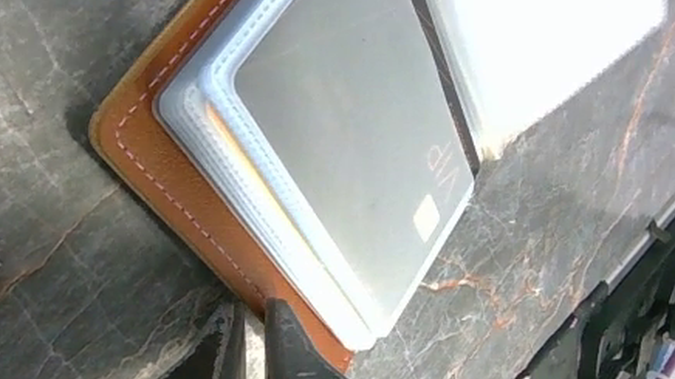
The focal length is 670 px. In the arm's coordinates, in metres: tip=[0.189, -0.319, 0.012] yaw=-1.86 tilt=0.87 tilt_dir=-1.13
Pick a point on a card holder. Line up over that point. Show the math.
Card holder: at (133, 144)
Where the gripper would land: (236, 307)
Gap right in the picture ≈ -0.029 m
Gap up in the picture ≈ 0.044 m
Picture right, in the arm's axes = (cos(yaw), sin(yaw)) = (cos(-1.86), sin(-1.86)) = (-0.285, -0.958)
Picture up, in the arm's axes = (-sin(yaw), cos(yaw)) = (0.958, -0.285)
Move = gap right · picture right + gap up · picture up = -0.029 · (-0.285, -0.958) + 0.044 · (0.958, -0.285) = (0.050, 0.015) m
Target = tip + move = (0.189, -0.319) + (0.050, 0.015) = (0.239, -0.304) m
Length of the move = √(0.050² + 0.015²) = 0.052 m
Lined up already (within 0.02 m)? 0.052 ≥ 0.02, so no
